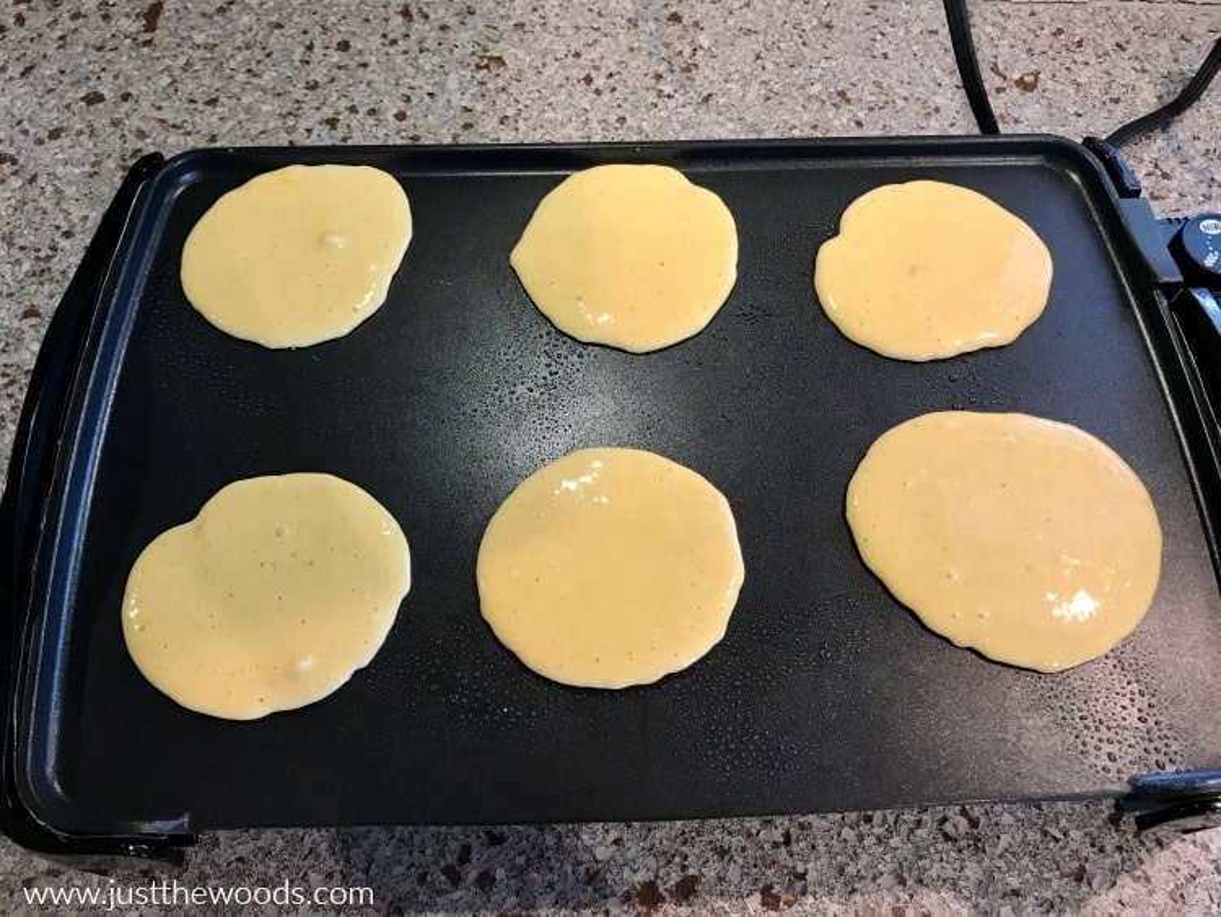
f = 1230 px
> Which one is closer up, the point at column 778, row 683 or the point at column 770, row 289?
the point at column 778, row 683
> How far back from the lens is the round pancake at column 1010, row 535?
54.3 cm
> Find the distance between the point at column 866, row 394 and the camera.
57.4 cm
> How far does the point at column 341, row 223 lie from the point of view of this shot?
60.6 cm
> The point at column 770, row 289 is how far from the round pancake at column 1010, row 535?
16.2 cm
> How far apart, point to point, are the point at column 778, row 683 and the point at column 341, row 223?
30.7 cm
